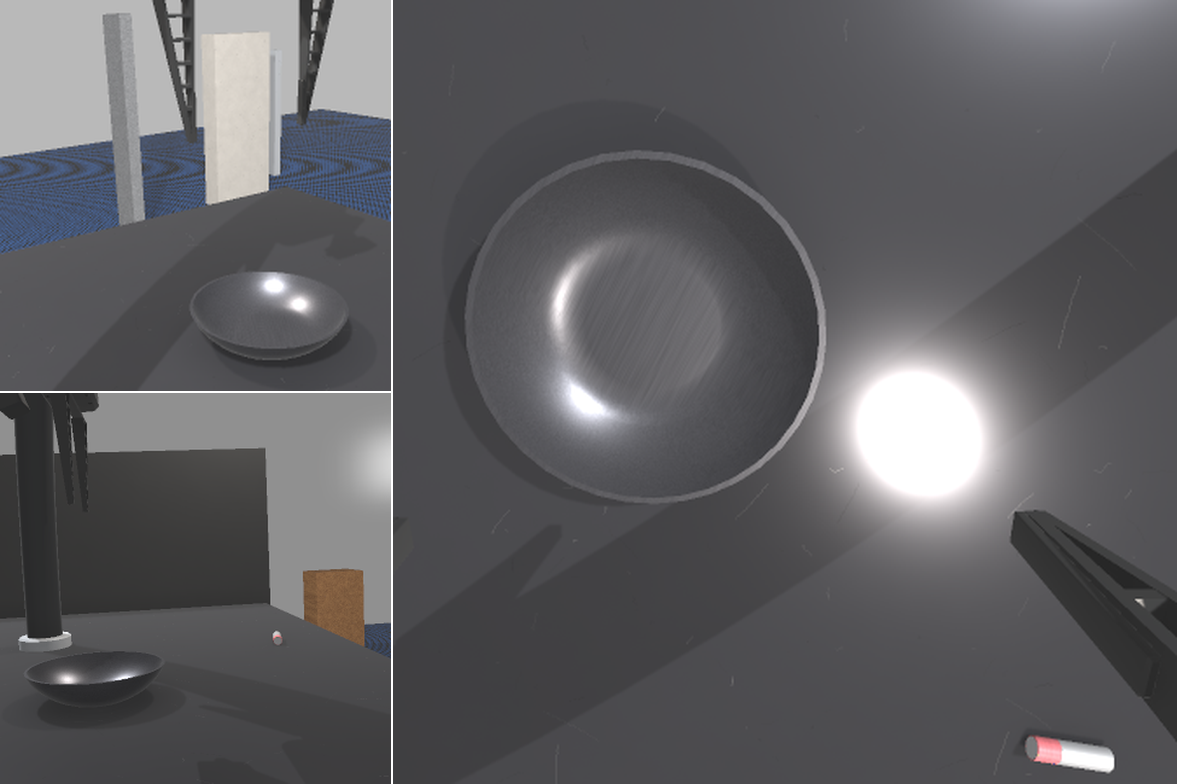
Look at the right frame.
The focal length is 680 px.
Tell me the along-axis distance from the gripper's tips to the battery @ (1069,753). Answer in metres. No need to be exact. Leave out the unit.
0.21

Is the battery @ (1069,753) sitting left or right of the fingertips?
right

